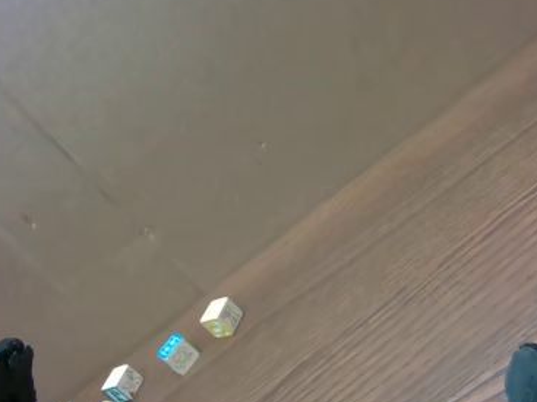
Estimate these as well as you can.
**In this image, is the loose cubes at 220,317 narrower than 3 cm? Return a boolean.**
False

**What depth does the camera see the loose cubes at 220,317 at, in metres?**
About 0.515 m.

